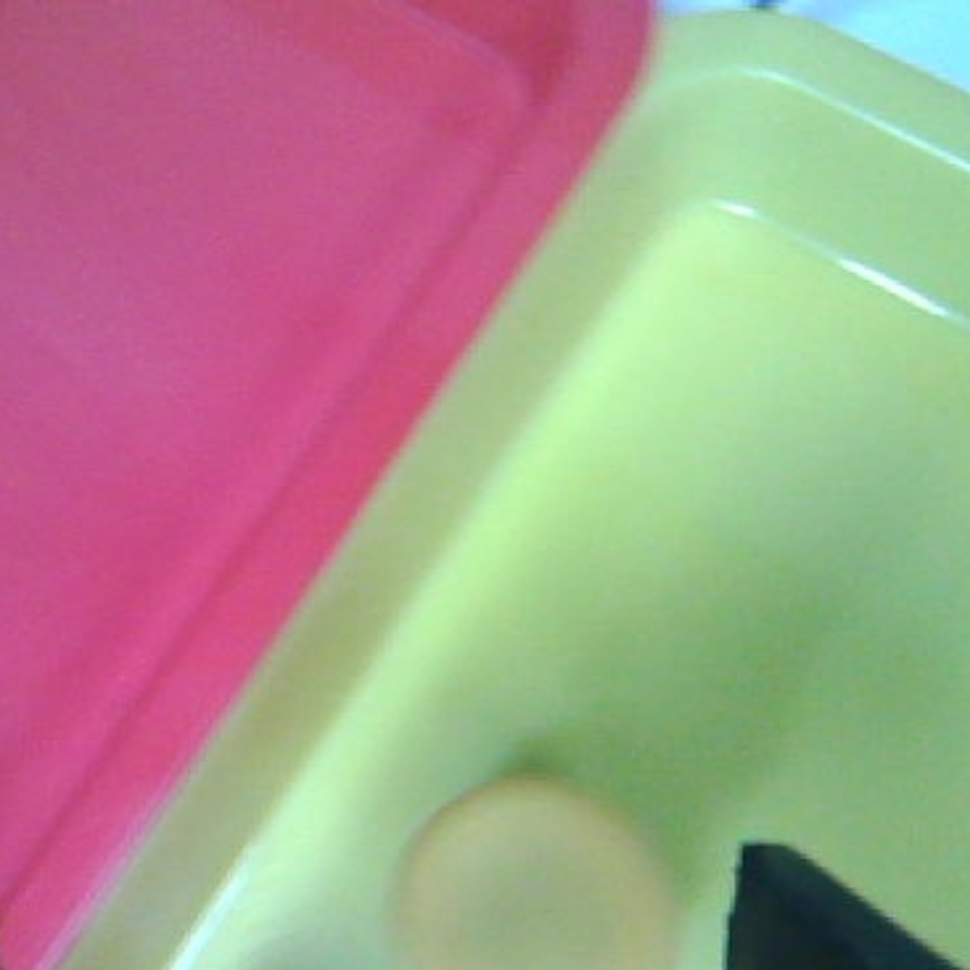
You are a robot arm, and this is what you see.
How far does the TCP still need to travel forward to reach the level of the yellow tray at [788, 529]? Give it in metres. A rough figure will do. 0.14 metres.
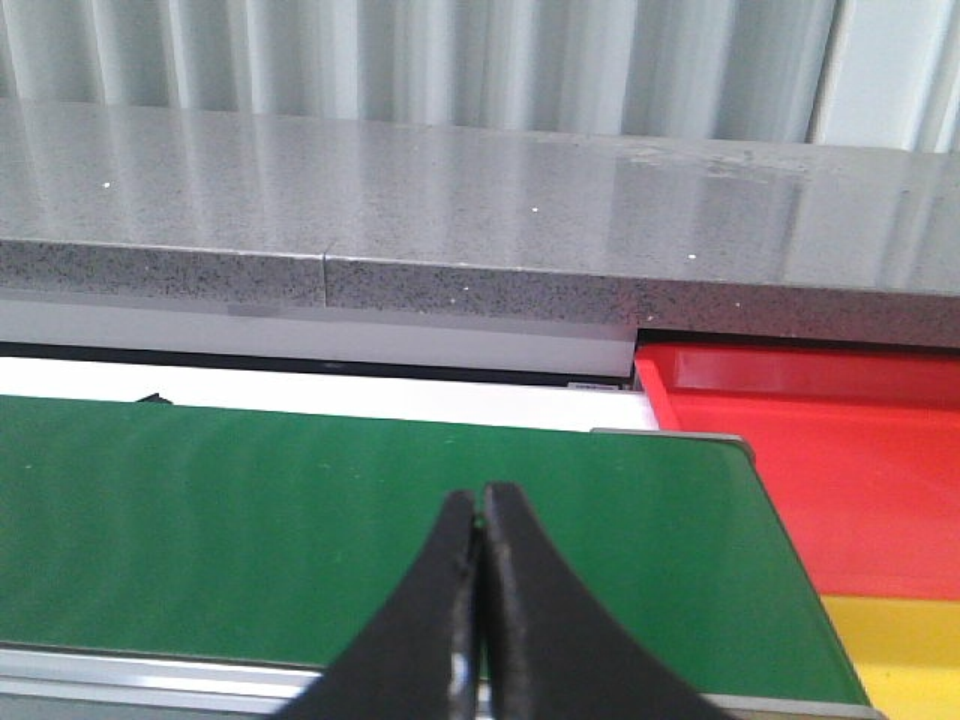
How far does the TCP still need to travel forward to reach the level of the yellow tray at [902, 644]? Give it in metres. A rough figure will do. 0.16 metres.
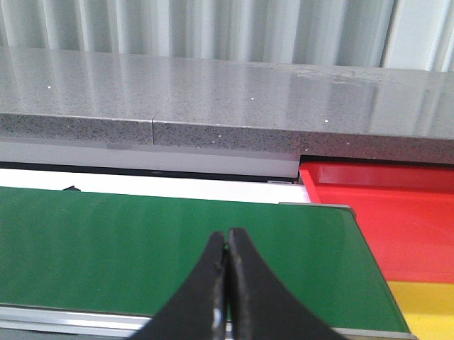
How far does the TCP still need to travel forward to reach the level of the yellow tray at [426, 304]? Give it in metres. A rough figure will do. 0.16 metres.
